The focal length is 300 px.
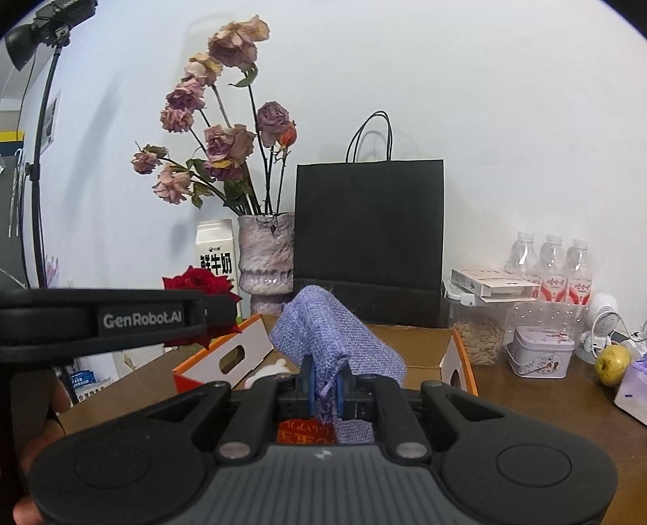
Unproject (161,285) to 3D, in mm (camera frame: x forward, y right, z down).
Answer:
(823, -502, -16)

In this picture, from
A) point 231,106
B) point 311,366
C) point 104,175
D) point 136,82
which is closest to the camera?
point 311,366

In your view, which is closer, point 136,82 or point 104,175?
point 136,82

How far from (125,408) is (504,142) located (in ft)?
2.485

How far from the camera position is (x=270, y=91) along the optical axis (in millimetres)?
563

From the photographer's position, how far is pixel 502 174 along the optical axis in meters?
0.452

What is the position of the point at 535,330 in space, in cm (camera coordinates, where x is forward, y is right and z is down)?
(41.8, 35.8, 6.8)

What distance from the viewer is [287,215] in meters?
0.519

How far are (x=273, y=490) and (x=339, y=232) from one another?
45.9cm

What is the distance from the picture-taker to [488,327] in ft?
1.399

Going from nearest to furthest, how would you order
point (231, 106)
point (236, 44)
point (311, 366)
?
point (311, 366) → point (236, 44) → point (231, 106)

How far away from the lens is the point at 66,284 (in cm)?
113.7

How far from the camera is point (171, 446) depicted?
0.170ft

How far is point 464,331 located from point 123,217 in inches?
40.79

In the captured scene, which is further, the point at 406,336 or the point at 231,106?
the point at 231,106

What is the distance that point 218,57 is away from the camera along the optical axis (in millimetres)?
289

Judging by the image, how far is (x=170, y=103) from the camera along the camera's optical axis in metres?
0.360

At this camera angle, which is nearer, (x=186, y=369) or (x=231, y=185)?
(x=186, y=369)

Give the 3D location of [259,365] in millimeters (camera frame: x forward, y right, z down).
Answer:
(471, -107, 121)

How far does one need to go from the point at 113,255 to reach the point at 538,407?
1252 mm

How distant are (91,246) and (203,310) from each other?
1.253m

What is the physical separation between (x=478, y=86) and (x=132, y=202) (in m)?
0.997

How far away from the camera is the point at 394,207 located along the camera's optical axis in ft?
1.434
